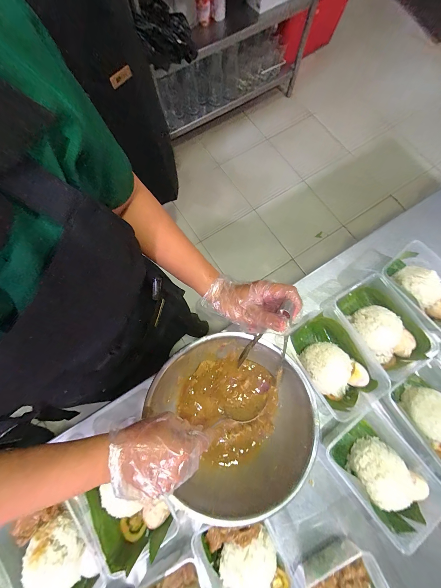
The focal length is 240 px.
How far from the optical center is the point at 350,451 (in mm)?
412

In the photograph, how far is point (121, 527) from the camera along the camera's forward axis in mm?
382

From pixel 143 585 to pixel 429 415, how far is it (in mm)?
498

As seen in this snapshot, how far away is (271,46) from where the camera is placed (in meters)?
1.513

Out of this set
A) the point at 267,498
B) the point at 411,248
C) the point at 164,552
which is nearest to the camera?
the point at 267,498

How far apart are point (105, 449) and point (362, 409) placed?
380mm

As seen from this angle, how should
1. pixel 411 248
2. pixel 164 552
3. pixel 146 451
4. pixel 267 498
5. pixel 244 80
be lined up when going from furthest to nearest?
1. pixel 244 80
2. pixel 411 248
3. pixel 164 552
4. pixel 267 498
5. pixel 146 451

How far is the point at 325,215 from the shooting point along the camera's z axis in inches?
61.19

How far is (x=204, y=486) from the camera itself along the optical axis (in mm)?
355

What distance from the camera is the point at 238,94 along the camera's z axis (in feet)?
5.404

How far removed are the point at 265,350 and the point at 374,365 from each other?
198 millimetres

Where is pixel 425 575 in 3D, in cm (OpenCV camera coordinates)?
(32.6, 44.8, 37.5)

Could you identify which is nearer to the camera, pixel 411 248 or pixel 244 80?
pixel 411 248

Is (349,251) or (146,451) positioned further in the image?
(349,251)

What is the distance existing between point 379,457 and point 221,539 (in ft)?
0.895

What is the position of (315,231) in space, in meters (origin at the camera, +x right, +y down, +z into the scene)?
(0.625, -0.412, 1.553)

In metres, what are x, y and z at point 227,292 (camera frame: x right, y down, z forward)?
(0.010, -0.003, 0.339)

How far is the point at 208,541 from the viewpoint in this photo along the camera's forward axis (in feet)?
1.177

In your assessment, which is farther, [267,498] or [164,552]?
[164,552]

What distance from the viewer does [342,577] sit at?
1.136 feet

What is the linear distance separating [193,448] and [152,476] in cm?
5.2

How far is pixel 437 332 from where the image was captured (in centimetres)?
43.4

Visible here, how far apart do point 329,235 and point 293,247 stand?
231mm
